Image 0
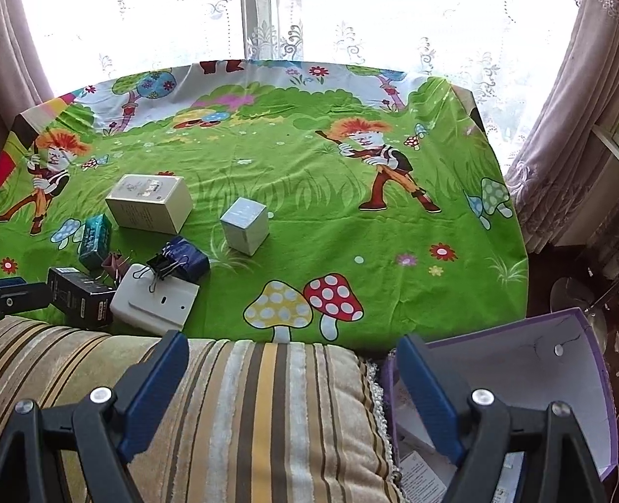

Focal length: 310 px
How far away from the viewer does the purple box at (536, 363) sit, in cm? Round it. ~35cm.
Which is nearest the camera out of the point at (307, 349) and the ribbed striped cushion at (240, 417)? The ribbed striped cushion at (240, 417).
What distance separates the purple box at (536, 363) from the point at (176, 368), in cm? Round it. ~49cm.
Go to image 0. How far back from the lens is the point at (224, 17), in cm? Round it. ~58cm.
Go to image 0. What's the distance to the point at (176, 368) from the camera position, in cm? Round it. ~9cm.
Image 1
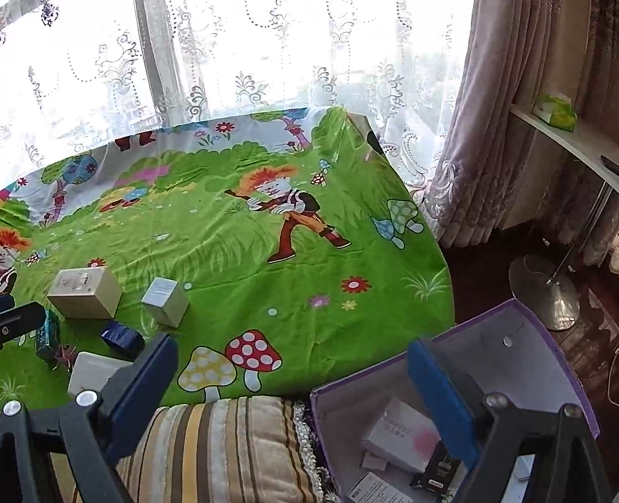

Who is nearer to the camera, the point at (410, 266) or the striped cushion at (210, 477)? The striped cushion at (210, 477).
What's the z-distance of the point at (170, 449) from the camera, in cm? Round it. ~18cm.
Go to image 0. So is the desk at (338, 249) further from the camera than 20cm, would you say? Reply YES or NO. YES.
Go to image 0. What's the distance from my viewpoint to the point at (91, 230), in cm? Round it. ~30cm.
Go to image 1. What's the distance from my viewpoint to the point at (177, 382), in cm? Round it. ~28cm.
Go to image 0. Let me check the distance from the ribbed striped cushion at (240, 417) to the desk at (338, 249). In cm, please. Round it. ~22cm.
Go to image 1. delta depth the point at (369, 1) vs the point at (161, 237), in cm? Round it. ~14cm.
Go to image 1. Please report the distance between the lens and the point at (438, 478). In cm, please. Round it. ~25cm.
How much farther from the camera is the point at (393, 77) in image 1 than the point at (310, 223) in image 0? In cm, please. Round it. 40cm.
